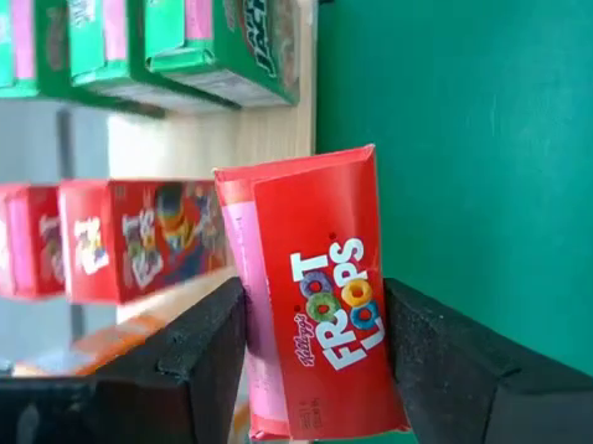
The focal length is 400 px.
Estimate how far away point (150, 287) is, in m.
0.246
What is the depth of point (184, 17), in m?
0.185
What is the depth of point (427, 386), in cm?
7.9
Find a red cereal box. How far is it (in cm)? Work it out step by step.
Location: (300, 202)
Opposite edges: (248, 307), (382, 288)
Apparent span = √((382 - 248)² + (307 - 288)²) = 135 px
Physical span ≈ 3.2 cm
Depth = focal length · physical span / apparent span = 400 · 3.2 / 135 = 9.5 cm
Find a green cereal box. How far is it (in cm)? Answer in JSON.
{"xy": [222, 40], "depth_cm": 18.8}
